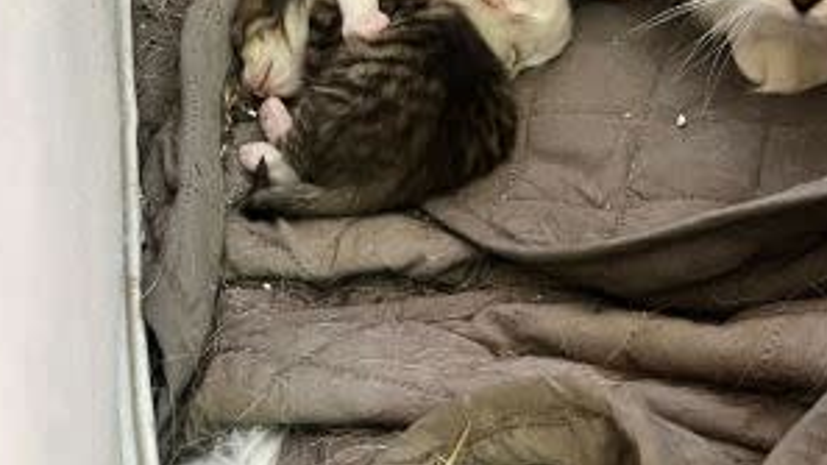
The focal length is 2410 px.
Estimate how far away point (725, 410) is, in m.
0.831
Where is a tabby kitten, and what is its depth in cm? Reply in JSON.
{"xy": [374, 107], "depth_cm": 93.1}
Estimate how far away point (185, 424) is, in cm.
86.4
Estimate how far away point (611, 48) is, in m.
1.007
